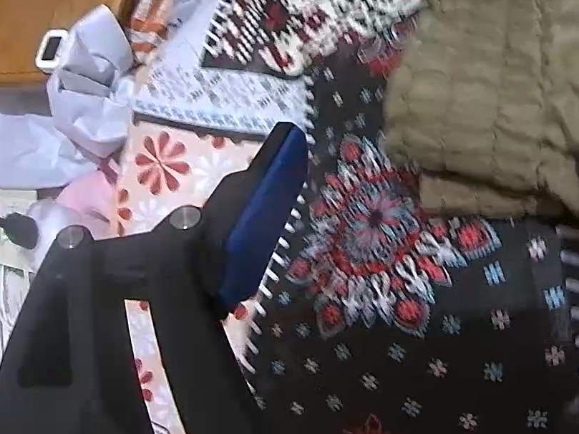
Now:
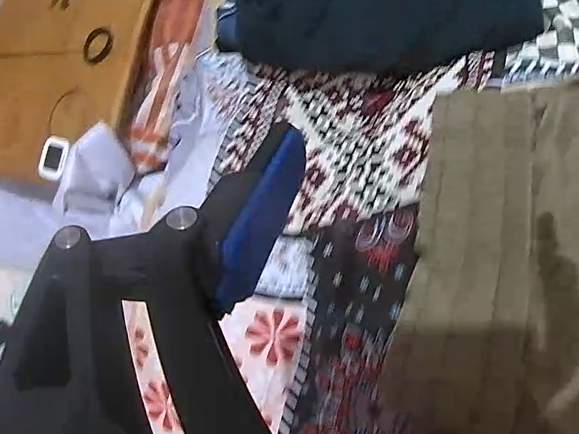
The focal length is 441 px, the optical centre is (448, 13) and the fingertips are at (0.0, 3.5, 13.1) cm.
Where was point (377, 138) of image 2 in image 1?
out of view
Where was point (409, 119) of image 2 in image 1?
out of view
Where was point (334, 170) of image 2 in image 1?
[336, 12]
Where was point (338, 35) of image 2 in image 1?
out of view
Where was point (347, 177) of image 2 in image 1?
[349, 13]
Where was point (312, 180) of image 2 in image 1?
[314, 24]
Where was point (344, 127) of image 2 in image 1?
out of view
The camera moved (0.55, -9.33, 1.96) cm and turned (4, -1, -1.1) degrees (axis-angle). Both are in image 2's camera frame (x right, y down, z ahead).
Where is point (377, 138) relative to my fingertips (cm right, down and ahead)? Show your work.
In image 1: out of view, so can't triangulate
Estimated depth: about 29.9 cm
Right of the camera: about -5.0 cm
Down from the camera: about 8.8 cm
From the fingertips = (right, down, depth) - fingertips = (-5.0, 8.8, 29.9) - (0.0, 3.5, 13.1) = (-5.0, 5.3, 16.8) cm
Between the fingers? no
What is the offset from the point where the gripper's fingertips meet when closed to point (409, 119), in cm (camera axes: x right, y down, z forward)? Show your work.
In image 1: out of view, so can't triangulate
Estimated depth: about 30.4 cm
Right of the camera: about -2.8 cm
Down from the camera: about 7.5 cm
From the fingertips = (right, down, depth) - fingertips = (-2.8, 7.5, 30.4) - (0.0, 3.5, 13.1) = (-2.8, 4.0, 17.3) cm
Between the fingers? no
